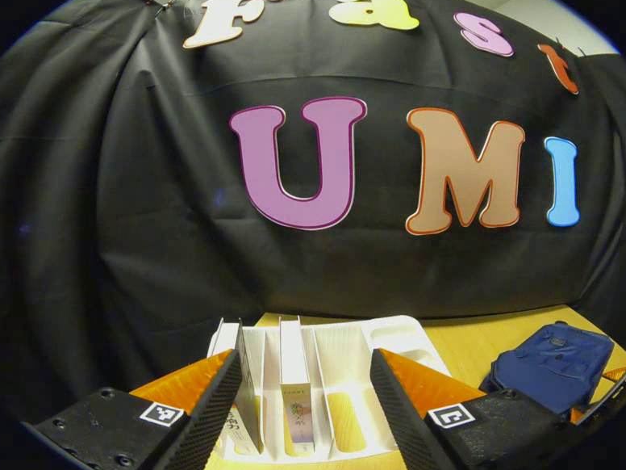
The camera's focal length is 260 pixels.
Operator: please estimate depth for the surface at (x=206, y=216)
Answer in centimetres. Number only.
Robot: 58.4
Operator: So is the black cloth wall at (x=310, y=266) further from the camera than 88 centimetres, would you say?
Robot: No.
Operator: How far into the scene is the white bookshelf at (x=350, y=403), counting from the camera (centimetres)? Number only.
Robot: 35.6
